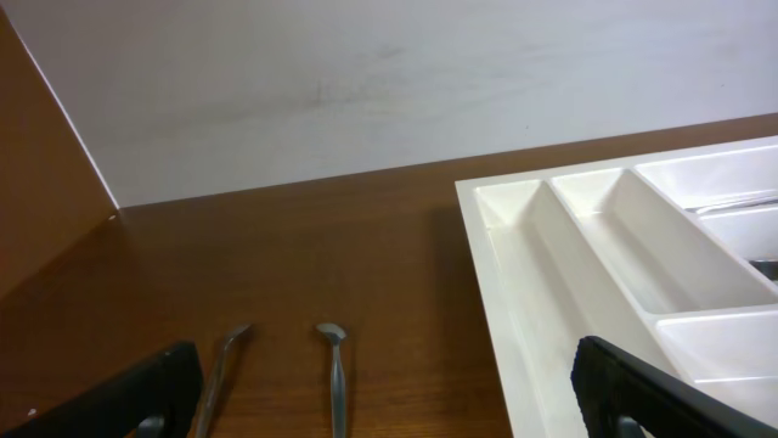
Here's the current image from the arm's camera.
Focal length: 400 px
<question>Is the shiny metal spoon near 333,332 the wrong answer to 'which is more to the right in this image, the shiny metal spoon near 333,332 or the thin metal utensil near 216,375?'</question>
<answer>no</answer>
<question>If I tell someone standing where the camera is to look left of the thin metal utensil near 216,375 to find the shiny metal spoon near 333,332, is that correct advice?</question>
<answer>no</answer>
